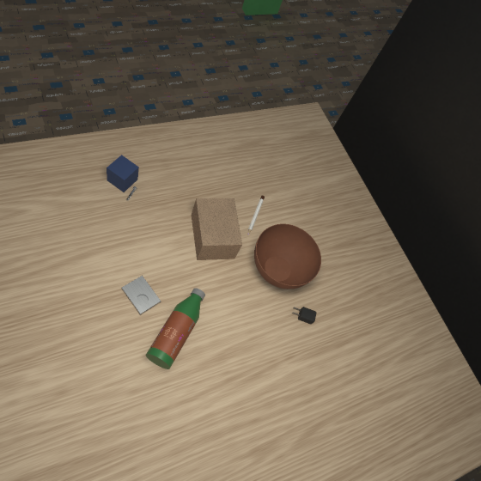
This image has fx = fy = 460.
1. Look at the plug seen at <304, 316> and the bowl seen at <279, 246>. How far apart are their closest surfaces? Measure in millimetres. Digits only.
44
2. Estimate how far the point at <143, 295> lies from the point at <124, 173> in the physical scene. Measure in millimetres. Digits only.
287
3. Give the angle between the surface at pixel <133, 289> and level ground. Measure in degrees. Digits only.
0
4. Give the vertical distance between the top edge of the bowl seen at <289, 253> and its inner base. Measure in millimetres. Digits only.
80
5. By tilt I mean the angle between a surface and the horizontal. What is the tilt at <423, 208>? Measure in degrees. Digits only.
90
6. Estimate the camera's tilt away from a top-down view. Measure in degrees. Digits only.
32
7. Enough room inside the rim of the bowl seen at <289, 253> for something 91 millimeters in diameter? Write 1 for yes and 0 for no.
1
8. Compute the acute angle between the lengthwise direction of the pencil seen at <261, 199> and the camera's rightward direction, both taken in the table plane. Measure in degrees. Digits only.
71
